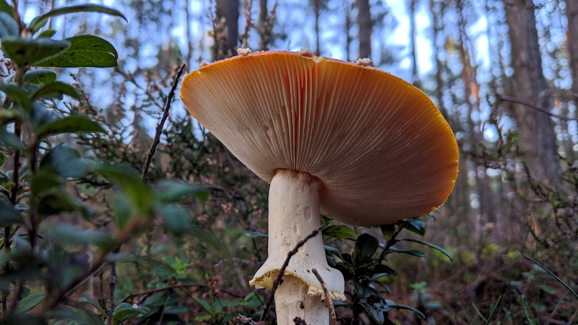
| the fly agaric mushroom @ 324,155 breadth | 10.9 centimetres. |
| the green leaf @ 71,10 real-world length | 2.4 centimetres. |
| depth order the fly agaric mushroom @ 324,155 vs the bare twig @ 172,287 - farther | The bare twig. |
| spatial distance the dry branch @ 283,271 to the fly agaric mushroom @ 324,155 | 5.3 centimetres. |
